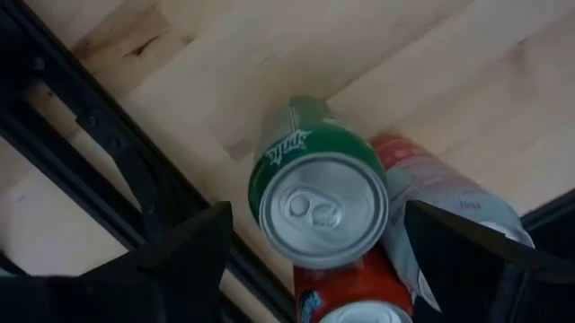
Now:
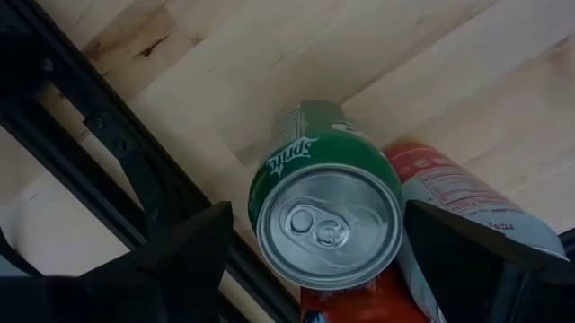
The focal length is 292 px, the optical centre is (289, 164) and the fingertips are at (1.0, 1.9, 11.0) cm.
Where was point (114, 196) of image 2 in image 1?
[109, 196]
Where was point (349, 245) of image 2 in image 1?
[341, 226]
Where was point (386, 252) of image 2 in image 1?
[374, 230]
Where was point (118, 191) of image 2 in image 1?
[111, 189]
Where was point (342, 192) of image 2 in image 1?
[335, 179]
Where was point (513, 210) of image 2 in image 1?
[480, 192]
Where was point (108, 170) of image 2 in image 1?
[100, 169]
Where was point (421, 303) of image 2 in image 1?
[404, 276]
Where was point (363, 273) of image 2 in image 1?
[353, 251]
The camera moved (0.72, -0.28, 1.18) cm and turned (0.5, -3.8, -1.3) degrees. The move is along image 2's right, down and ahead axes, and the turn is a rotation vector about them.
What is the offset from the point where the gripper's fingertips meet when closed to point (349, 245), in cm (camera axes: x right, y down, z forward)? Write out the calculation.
Same point in image 1: (341, 226)
Lens distortion: small
Without the rotation = (341, 226) rotated by (-0.5, 3.8, 1.3) degrees = (360, 231)
Shift in y = 231 - 245 = -14 px
Pixels from centre = 231 - 164 = 67 px
Depth = (focal length * move down - pixels from centre * move ahead) / shift = (292 * (-0.28) - 67 * 1.18) / (-14) = (-81.76 - 79.06) / (-14) = -160.82 / (-14) = 11.5 cm
Right of the camera = (x - centre x) * depth / focal length = (349 - 289) * 11.5 / 292 = 2.4 cm
Down from the camera = (y - centre y) * depth / focal length = (245 - 164) * 11.5 / 292 = 3.2 cm
From the fingertips = (right, down, depth) - fingertips = (2.4, 3.2, 11.5) - (1.0, 1.9, 11.0) = (1.4, 1.3, 0.5) cm
Is that point where the fingertips would close? maybe
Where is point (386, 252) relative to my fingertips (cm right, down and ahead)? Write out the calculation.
Same point in image 1: (374, 230)
Lens distortion: small
Without the rotation = (374, 230) rotated by (-0.5, 3.8, 1.3) degrees = (394, 236)
Shift in y = 236 - 252 = -16 px
Pixels from centre = 236 - 164 = 72 px
Depth = (focal length * move down - pixels from centre * move ahead) / shift = (292 * (-0.28) - 72 * 1.18) / (-16) = (-81.76 - 84.96) / (-16) = -166.72 / (-16) = 10.4 cm
Right of the camera = (x - centre x) * depth / focal length = (386 - 289) * 10.4 / 292 = 3.5 cm
Down from the camera = (y - centre y) * depth / focal length = (252 - 164) * 10.4 / 292 = 3.1 cm
From the fingertips = (right, down, depth) - fingertips = (3.5, 3.1, 10.4) - (1.0, 1.9, 11.0) = (2.5, 1.2, -0.6) cm
Is that point where the fingertips would close? maybe
